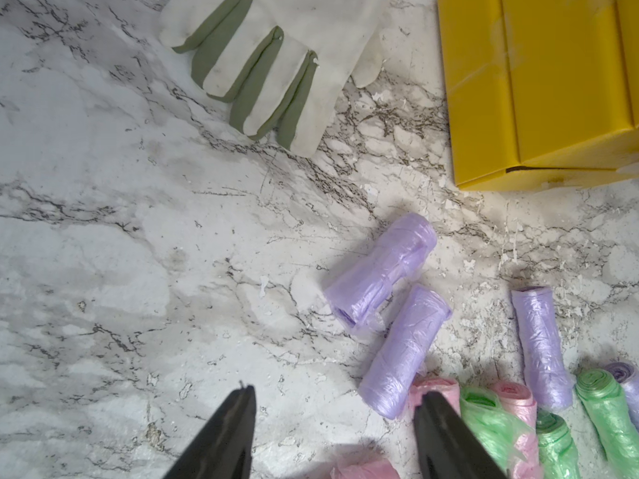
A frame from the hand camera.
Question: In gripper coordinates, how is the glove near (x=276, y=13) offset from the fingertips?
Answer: Left 1.8in, up 4.5in, forward 9.8in.

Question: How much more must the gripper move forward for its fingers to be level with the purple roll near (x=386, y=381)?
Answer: 4.0in.

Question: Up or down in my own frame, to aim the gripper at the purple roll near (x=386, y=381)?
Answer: Down.

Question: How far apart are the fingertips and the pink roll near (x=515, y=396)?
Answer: 10.5in.

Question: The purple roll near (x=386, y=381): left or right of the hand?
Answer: Right.

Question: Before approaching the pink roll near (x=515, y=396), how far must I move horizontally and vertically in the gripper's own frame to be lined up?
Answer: Right 6.5in, down 6.7in.

